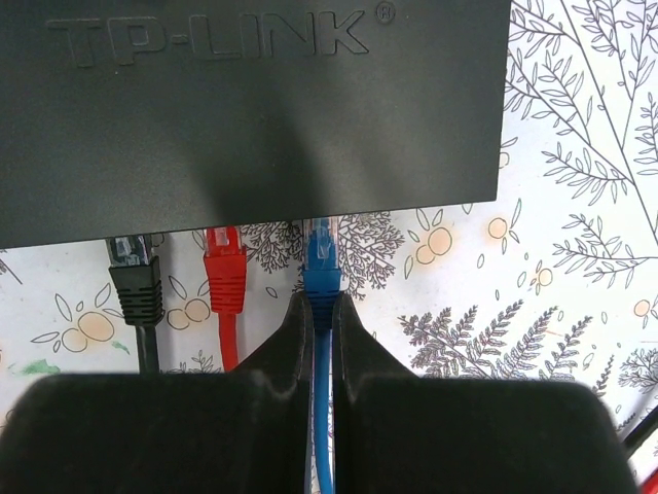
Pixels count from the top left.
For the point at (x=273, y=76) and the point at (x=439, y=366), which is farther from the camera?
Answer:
The point at (x=439, y=366)
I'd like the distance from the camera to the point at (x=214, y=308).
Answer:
137 millimeters
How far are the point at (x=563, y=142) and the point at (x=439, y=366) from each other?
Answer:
103 millimeters
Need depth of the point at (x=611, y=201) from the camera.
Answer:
162 millimeters
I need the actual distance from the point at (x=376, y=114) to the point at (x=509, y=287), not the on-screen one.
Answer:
99 millimeters
